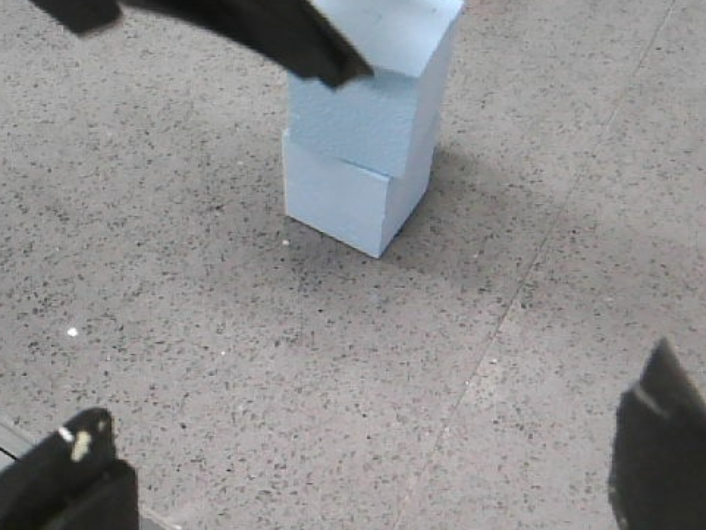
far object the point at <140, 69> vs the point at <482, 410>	point at <140, 69>
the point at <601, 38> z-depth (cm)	50.5
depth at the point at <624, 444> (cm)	11.1
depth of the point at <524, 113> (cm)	45.6
